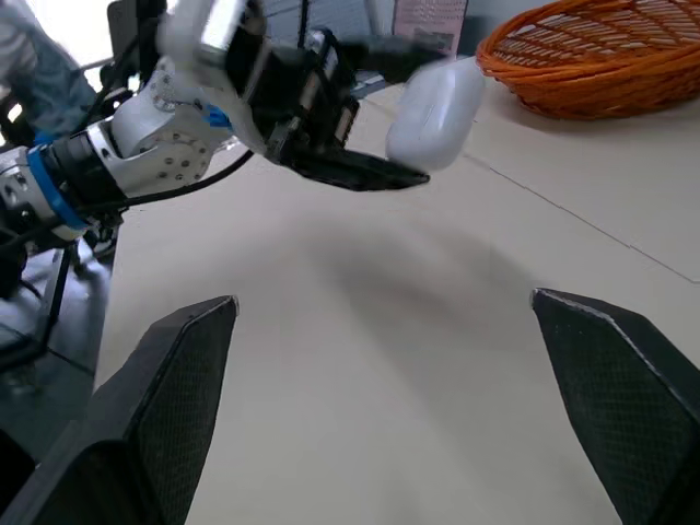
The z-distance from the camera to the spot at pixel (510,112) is 50.3 centimetres.
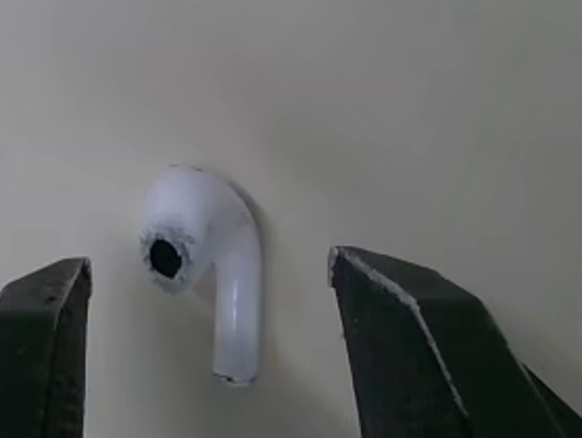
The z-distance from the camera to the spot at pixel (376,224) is 10.7 centimetres.
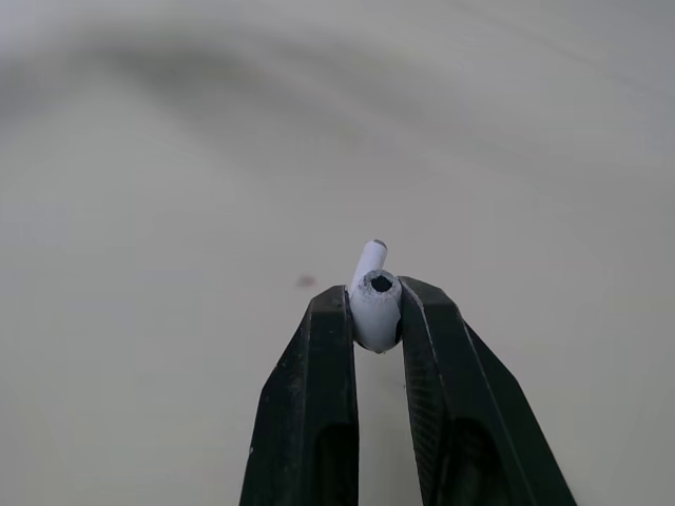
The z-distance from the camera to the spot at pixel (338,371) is 6.6 centimetres.
